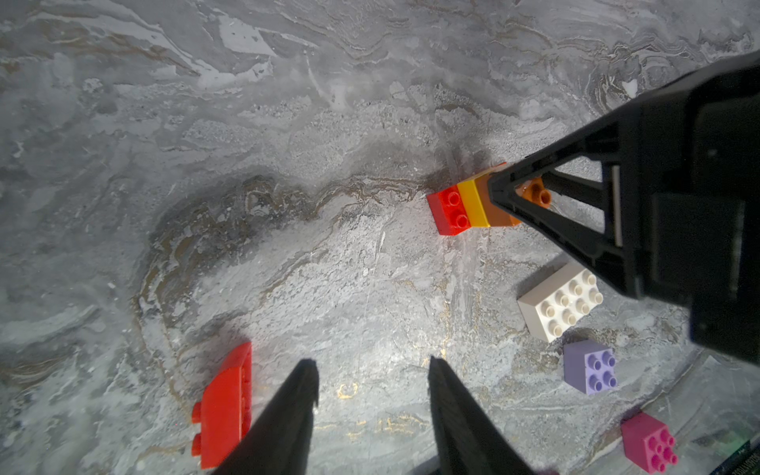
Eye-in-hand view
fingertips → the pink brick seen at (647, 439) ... 12.2 inches
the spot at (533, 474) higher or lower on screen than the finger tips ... lower
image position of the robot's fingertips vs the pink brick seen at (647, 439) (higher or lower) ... higher
